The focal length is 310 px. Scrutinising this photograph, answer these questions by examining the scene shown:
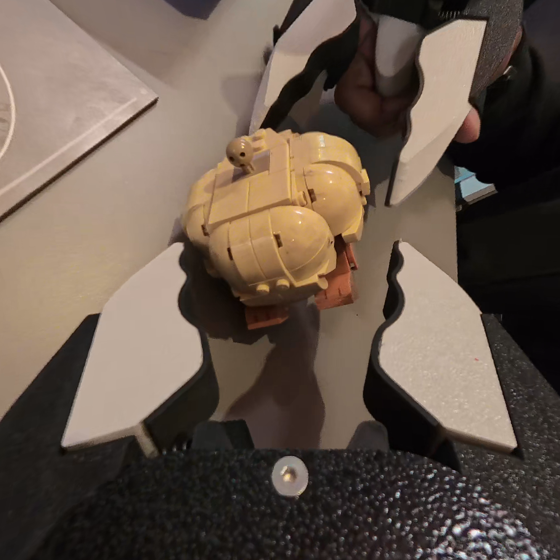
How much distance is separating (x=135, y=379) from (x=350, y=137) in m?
0.25

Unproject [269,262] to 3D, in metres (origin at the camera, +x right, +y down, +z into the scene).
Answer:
(-0.003, -0.006, 0.107)

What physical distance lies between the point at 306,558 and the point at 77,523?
3.3cm

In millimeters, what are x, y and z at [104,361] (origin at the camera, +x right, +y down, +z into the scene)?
(-41, 19, 75)

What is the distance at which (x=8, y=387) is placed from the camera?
0.11 meters

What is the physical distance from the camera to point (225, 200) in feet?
0.38

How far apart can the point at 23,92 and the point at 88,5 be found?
6.9cm

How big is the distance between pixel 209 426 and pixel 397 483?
0.113 feet

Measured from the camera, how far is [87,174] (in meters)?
0.14

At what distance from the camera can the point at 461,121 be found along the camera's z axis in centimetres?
13.5

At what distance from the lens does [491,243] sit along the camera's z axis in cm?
30.1

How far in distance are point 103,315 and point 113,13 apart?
6.89 inches

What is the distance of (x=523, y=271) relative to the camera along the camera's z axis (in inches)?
10.44

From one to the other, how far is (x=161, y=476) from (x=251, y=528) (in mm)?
16

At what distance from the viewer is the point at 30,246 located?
4.76 inches

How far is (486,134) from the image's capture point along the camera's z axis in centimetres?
30.8

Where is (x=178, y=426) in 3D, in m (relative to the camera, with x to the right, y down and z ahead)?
(-0.022, 0.032, 0.070)

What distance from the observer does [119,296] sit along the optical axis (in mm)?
95
